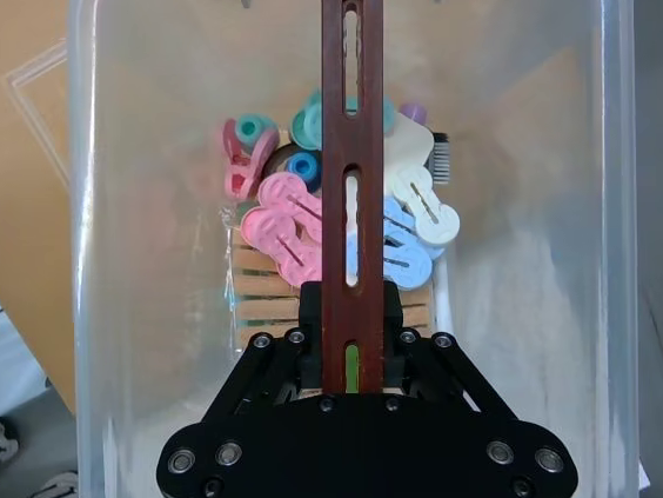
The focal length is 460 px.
closer one (point (x=2, y=330), point (x=658, y=239)):
point (x=2, y=330)
nearest pick (point (x=34, y=204), point (x=647, y=139)):
point (x=34, y=204)
range to point (x=59, y=293) (centimetres):
47.7
camera depth of point (x=22, y=181) (centimetres):
45.6
measured depth of point (x=44, y=81) (centimetres):
44.0
d(point (x=34, y=204), point (x=22, y=181)) (centimetres):
2.5
estimated 3D distance, point (x=59, y=293) to point (x=44, y=81) (centimetres):
21.5
range point (x=658, y=239) to point (x=647, y=139) (centimetres):
21.7
